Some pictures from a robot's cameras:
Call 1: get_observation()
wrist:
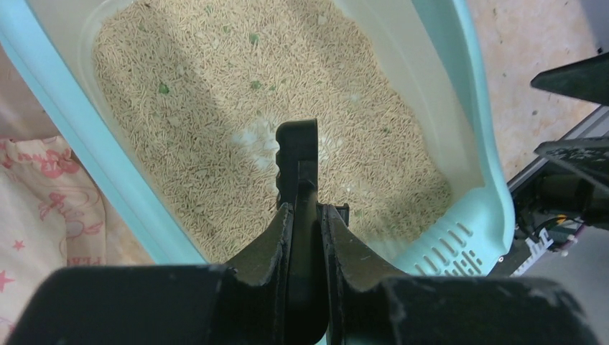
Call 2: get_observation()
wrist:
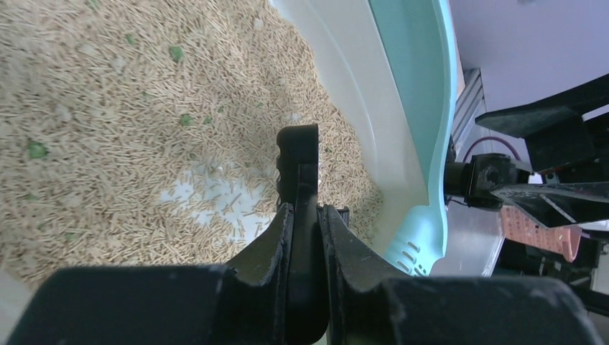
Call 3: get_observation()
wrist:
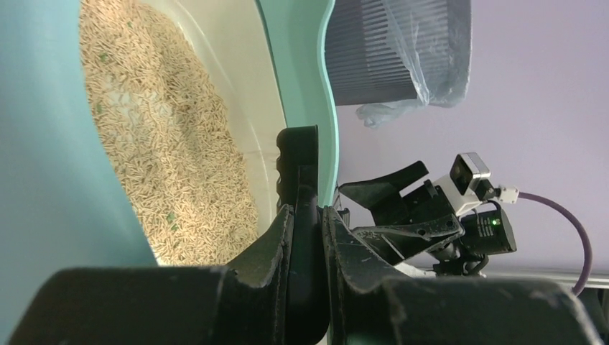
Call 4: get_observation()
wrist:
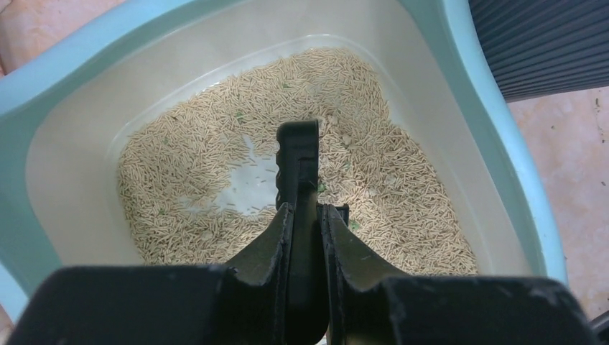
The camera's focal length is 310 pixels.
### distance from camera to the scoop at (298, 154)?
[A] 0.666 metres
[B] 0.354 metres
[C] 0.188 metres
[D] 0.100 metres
[C]

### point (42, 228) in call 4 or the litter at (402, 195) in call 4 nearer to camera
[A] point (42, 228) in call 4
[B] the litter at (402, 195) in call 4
[A]

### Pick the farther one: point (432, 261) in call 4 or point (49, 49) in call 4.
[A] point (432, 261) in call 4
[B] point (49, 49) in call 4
[A]

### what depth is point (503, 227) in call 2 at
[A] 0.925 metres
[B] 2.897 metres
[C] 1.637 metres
[A]

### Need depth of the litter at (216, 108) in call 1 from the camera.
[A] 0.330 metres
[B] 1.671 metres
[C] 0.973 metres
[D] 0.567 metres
[A]

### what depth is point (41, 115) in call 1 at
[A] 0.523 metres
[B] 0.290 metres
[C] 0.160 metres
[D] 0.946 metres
[B]

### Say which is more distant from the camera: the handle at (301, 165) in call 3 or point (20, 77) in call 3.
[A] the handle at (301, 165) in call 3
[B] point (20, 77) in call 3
[A]

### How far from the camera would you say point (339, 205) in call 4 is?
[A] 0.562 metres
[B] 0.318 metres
[B]

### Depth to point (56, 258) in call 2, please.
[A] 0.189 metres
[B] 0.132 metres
[A]

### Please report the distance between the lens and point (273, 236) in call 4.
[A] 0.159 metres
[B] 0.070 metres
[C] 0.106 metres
[C]

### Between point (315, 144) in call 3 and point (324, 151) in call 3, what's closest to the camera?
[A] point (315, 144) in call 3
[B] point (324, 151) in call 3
[A]

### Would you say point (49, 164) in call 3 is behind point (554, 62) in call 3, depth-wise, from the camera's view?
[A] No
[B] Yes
[A]

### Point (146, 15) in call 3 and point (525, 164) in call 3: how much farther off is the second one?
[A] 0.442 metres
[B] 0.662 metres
[A]

